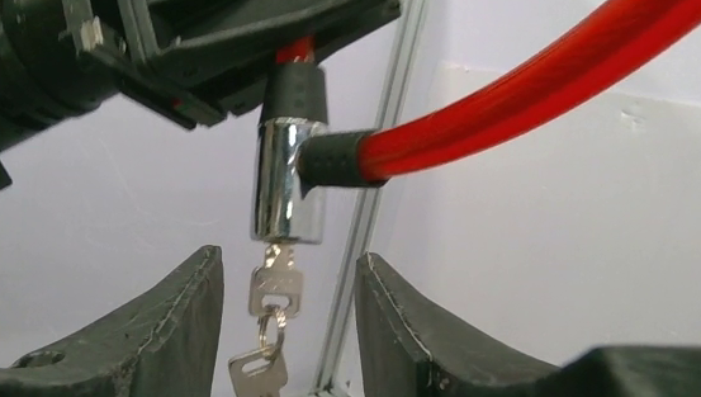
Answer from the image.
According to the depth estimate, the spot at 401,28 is 898 millimetres from the camera.
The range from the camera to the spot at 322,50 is 197 millimetres.
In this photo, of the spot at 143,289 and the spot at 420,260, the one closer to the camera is the spot at 143,289.
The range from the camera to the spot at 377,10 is 189 millimetres.
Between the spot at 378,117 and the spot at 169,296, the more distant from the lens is the spot at 378,117.
